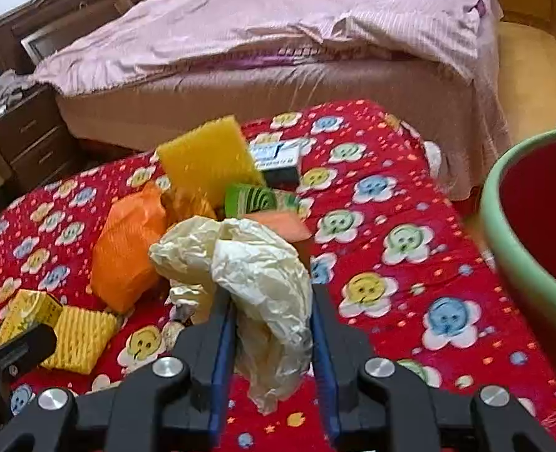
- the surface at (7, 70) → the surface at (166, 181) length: 1970mm
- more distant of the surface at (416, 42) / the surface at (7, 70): the surface at (7, 70)
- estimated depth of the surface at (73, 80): 1584mm
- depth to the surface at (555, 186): 324mm
